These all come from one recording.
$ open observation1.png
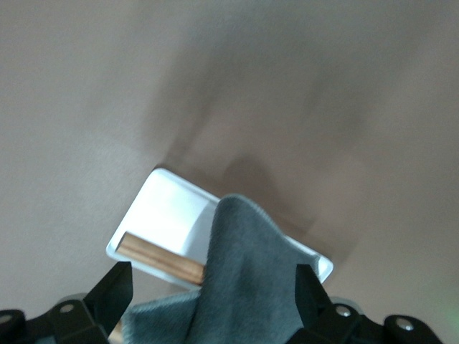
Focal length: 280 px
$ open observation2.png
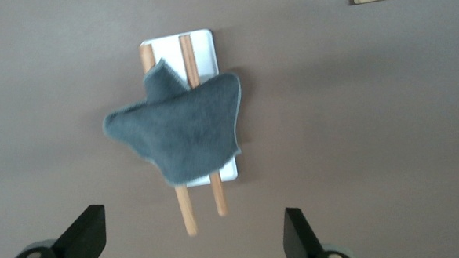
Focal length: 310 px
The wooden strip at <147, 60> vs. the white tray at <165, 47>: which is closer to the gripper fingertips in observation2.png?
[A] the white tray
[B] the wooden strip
B
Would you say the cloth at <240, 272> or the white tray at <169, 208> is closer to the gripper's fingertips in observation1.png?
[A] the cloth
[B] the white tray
A
